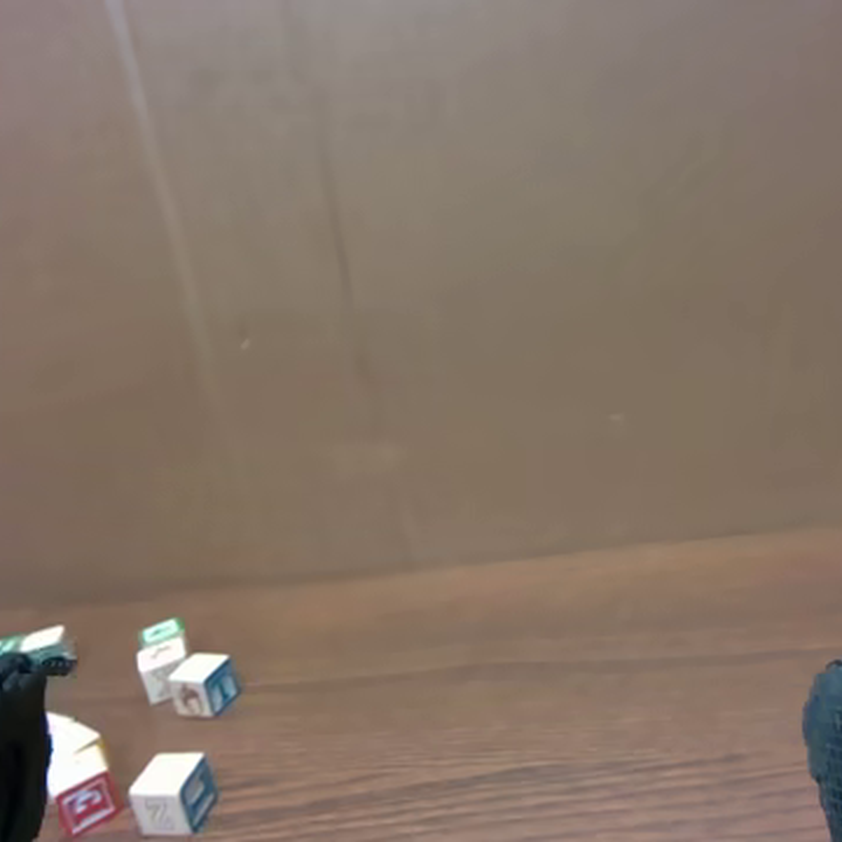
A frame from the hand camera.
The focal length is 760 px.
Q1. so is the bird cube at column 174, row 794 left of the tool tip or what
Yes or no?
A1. Yes.

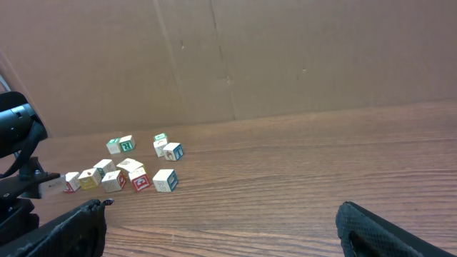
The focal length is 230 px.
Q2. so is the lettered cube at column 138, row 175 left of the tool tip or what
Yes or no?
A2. Yes.

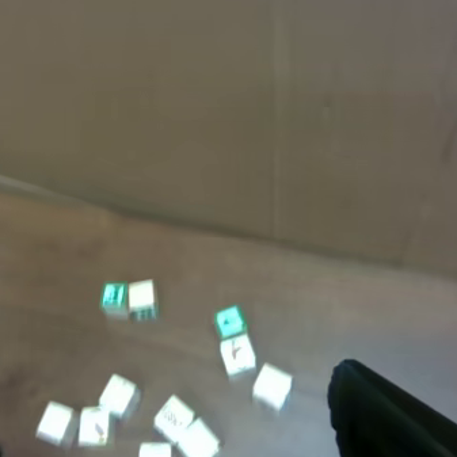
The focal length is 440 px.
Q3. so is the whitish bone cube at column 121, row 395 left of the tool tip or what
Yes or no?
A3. Yes.

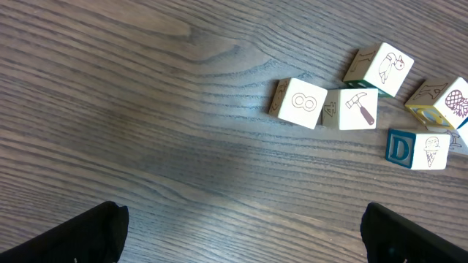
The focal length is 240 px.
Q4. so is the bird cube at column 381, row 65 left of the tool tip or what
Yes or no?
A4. No.

